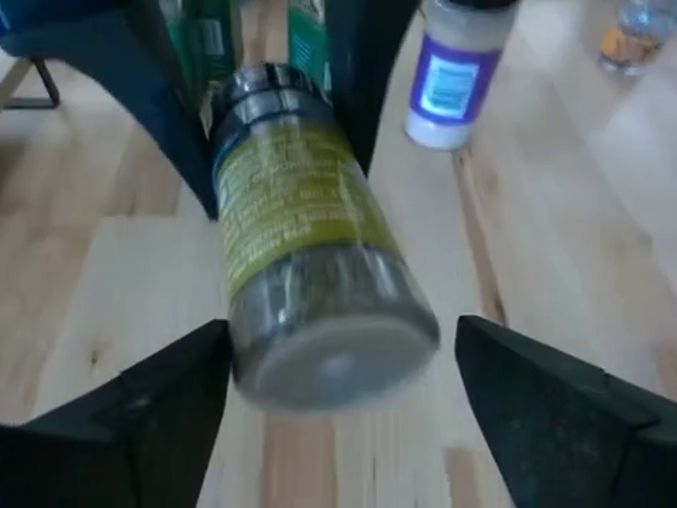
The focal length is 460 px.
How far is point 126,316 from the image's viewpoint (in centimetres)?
21.6

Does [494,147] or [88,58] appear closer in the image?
[88,58]

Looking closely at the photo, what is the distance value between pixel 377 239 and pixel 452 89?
0.202 metres

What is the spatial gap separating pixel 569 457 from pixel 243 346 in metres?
0.056

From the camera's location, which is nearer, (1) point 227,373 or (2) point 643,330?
(1) point 227,373

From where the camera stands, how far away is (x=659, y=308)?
0.795 ft

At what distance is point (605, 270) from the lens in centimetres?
25.5

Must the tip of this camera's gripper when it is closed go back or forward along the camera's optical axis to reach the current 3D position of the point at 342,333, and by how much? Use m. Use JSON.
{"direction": "back", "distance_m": 0.026}

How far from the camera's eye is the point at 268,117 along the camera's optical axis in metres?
0.121

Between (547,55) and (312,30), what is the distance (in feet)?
0.749

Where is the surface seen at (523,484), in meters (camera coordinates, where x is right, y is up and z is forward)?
(0.033, -0.041, 0.083)

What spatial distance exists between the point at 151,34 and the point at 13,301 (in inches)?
6.89

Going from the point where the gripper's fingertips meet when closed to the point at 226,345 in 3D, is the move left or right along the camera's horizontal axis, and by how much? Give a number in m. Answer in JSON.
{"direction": "left", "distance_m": 0.024}

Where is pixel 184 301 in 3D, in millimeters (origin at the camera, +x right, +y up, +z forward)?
(-78, -24, 224)

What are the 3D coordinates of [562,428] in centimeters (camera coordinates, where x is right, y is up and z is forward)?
(3.4, -2.7, 7.3)

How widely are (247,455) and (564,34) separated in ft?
1.396

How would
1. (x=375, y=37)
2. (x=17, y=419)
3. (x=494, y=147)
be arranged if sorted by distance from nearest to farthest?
1. (x=375, y=37)
2. (x=17, y=419)
3. (x=494, y=147)

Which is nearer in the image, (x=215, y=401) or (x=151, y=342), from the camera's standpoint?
(x=215, y=401)

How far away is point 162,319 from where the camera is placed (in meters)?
0.217

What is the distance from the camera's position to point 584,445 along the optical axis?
6.8 cm

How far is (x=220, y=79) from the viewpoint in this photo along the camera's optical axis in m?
0.326

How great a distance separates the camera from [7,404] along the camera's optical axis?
185mm

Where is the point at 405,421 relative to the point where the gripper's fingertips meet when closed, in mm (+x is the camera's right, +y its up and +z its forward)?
(28, -51, 87)

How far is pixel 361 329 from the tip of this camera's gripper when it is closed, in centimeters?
2.7

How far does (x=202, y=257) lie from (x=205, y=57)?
150mm

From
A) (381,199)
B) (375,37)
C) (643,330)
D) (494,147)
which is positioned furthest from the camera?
(494,147)

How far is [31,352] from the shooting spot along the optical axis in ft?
0.659
